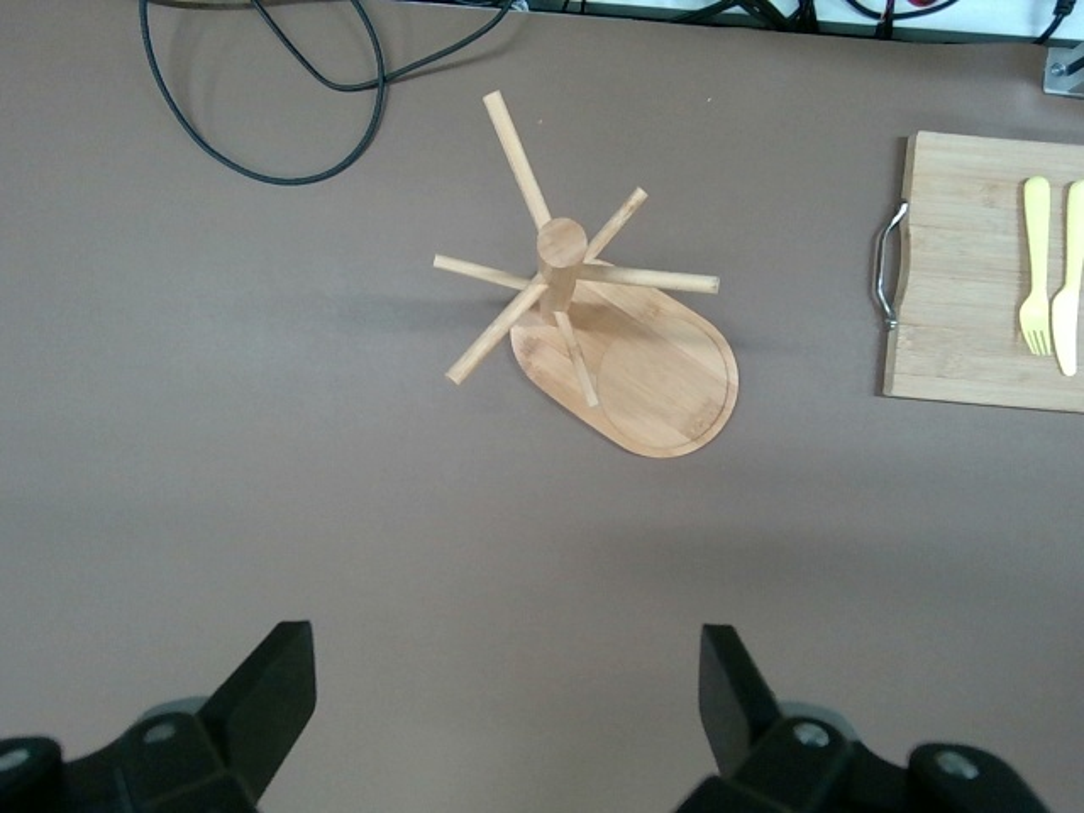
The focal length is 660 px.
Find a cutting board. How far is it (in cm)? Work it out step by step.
Pixel: (957, 348)
Opposite edges: (983, 404), (1005, 140)
Size in pixels = √((1005 - 983)² + (404 - 140)²) = 265 px
Physical size ≈ 23.8 cm
Depth = focal length · physical size / size in pixels = 660 · 23.8 / 265 = 59.3 cm
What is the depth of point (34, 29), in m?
0.587
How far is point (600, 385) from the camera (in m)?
0.596
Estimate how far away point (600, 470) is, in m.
0.607
